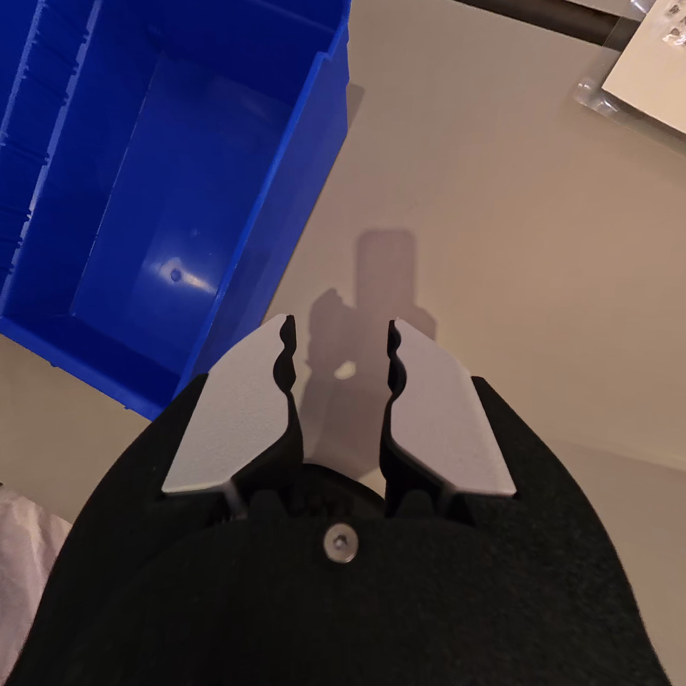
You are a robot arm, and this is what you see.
(1) what depth is the surface at (404, 247) at
Use m. Digits only.
Solution: 0.241
(2) Depth to the surface at (143, 297), please. Use m. Digits only.
Solution: 0.278
(3) Would you say the surface at (87, 680) is behind the surface at (203, 113), depth-wise, from the camera's view? (yes/no)
Solution: no
(4) Between the surface at (143, 297) and the surface at (203, 113), how far is it? Use m. Digits only.
Solution: 0.176
(5) Measure the surface at (87, 680) to the surface at (404, 247), straight line. Use m. Digits only.
Solution: 0.253
(6) Tell me the distance between the camera and the surface at (586, 341). Use m. Digits only.
Solution: 0.226
(7) Tell me the distance between the camera and the surface at (526, 185). Use m. Digits only.
Solution: 0.224
(8) Is the gap between the camera and the surface at (193, 41) smaller than 0.12 m? (yes/no)
Solution: no
